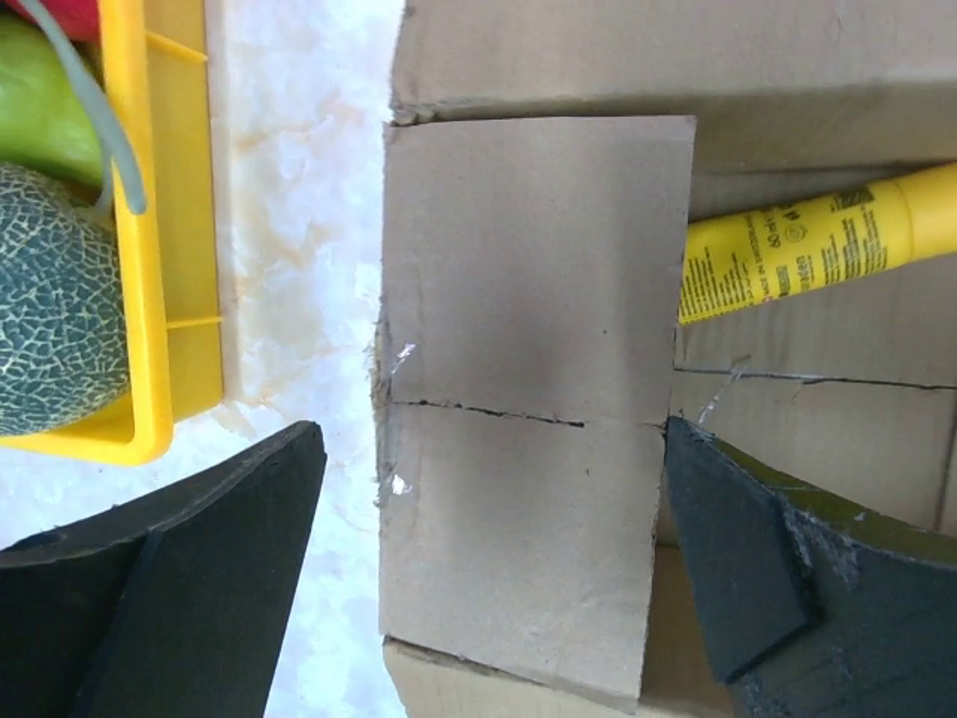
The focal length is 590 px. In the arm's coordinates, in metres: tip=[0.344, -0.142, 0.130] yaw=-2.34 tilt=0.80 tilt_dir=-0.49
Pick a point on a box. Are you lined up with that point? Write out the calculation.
Box: pixel (536, 599)
Where the gripper would land if it went straight down: (497, 428)
Error right in the image ≈ 0.011 m
Error up in the image ≈ -0.048 m
Image right, in the arm's axes = (cos(yaw), sin(yaw)) = (cos(-2.34), sin(-2.34)) = (-0.696, -0.718)
Image up, in the arm's axes = (-sin(yaw), cos(yaw)) = (0.718, -0.696)
Move = error right × image right + error up × image up = 0.011 × (-0.696, -0.718) + (-0.048) × (0.718, -0.696) = (-0.042, 0.026) m
Goal = tip + move = (0.344, -0.142) + (-0.042, 0.026) = (0.302, -0.116) m
Distance to move = √((-0.042)² + 0.026²) = 0.049 m
Lined up (within 0.02 m)? 0.049 ≥ 0.02, so no
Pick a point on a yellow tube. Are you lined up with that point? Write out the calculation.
Yellow tube: pixel (772, 253)
Where the gripper would land if it went straight down: (497, 428)
Error right in the image ≈ 0.078 m
Error up in the image ≈ 0.049 m
Image right, in the arm's axes = (cos(yaw), sin(yaw)) = (cos(-2.34), sin(-2.34)) = (-0.696, -0.718)
Image up, in the arm's axes = (-sin(yaw), cos(yaw)) = (0.718, -0.696)
Move = error right × image right + error up × image up = 0.078 × (-0.696, -0.718) + 0.049 × (0.718, -0.696) = (-0.019, -0.090) m
Goal = tip + move = (0.344, -0.142) + (-0.019, -0.090) = (0.325, -0.232) m
Distance to move = √((-0.019)² + (-0.090)²) = 0.092 m
Lined up (within 0.02 m)? 0.092 ≥ 0.02, so no
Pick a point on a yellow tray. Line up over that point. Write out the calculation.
Yellow tray: pixel (154, 38)
Where the gripper would land if it went straight down: (497, 428)
Error right in the image ≈ -0.167 m
Error up in the image ≈ 0.145 m
Image right, in the arm's axes = (cos(yaw), sin(yaw)) = (cos(-2.34), sin(-2.34)) = (-0.696, -0.718)
Image up, in the arm's axes = (-sin(yaw), cos(yaw)) = (0.718, -0.696)
Move = error right × image right + error up × image up = -0.167 × (-0.696, -0.718) + 0.145 × (0.718, -0.696) = (0.220, 0.019) m
Goal = tip + move = (0.344, -0.142) + (0.220, 0.019) = (0.564, -0.123) m
Distance to move = √(0.220² + 0.019²) = 0.221 m
Lined up before the move (within 0.02 m)? 0.221 ≥ 0.02, so no
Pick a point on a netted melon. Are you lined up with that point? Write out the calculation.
Netted melon: pixel (65, 367)
Where the gripper would land if it went straight down: (497, 428)
Error right in the image ≈ -0.191 m
Error up in the image ≈ 0.007 m
Image right, in the arm's axes = (cos(yaw), sin(yaw)) = (cos(-2.34), sin(-2.34)) = (-0.696, -0.718)
Image up, in the arm's axes = (-sin(yaw), cos(yaw)) = (0.718, -0.696)
Move = error right × image right + error up × image up = -0.191 × (-0.696, -0.718) + 0.007 × (0.718, -0.696) = (0.138, 0.132) m
Goal = tip + move = (0.344, -0.142) + (0.138, 0.132) = (0.482, -0.010) m
Distance to move = √(0.138² + 0.132²) = 0.191 m
Lined up (within 0.02 m)? 0.191 ≥ 0.02, so no
